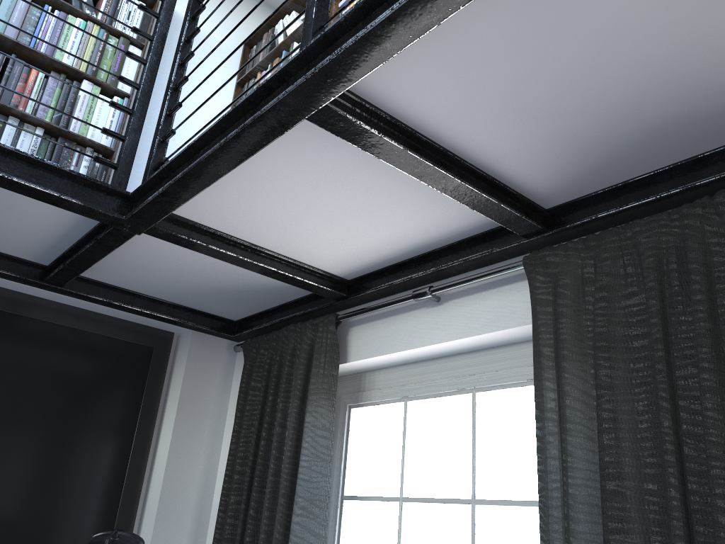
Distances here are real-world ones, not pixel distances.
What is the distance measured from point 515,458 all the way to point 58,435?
186cm

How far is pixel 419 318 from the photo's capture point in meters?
2.17

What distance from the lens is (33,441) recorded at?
8.26ft

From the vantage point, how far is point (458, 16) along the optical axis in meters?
1.15

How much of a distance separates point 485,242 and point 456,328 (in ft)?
0.96

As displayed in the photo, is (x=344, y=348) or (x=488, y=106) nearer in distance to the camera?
(x=488, y=106)

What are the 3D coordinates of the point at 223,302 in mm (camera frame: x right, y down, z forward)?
(-619, 246, 2791)

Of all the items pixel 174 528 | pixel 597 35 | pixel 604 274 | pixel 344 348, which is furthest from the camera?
pixel 174 528

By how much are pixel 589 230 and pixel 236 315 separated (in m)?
1.78

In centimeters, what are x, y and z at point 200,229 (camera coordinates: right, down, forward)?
(-53, -6, 207)

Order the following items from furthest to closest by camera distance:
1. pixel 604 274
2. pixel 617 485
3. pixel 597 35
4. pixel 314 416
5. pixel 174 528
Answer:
pixel 174 528
pixel 314 416
pixel 604 274
pixel 617 485
pixel 597 35

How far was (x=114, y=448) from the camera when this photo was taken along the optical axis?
107 inches

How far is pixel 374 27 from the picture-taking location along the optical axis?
3.57ft

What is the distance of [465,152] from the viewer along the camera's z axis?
1.56m

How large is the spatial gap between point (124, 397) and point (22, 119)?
1.25 meters

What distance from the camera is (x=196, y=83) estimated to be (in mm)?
3364

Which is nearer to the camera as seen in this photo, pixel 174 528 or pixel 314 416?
pixel 314 416

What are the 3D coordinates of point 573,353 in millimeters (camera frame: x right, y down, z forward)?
(517, 260, 1535)

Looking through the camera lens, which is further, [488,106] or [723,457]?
[488,106]

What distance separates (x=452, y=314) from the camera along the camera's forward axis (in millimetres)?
2051

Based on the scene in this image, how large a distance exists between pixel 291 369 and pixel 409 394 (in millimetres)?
515

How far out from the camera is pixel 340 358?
7.99 feet

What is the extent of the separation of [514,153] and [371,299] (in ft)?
3.26
